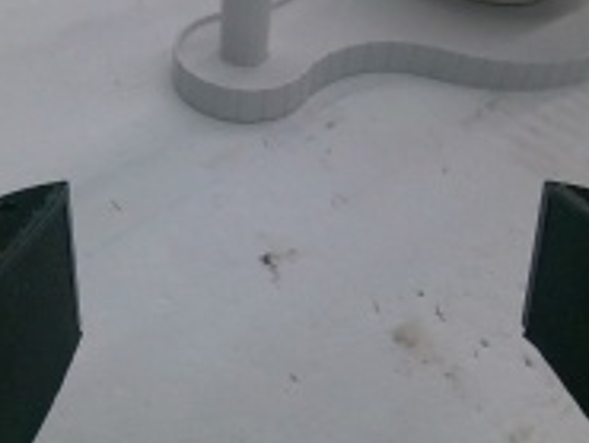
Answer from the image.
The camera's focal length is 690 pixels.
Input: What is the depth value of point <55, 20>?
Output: 12.3 inches.
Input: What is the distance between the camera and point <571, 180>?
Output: 11.1 inches.
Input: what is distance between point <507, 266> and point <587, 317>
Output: 6.0 inches.
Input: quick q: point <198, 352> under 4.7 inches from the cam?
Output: No.
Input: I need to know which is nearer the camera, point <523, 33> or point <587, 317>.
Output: Point <587, 317>.
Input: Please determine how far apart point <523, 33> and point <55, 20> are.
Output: 8.5 inches.
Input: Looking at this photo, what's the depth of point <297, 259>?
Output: 9.4 inches.
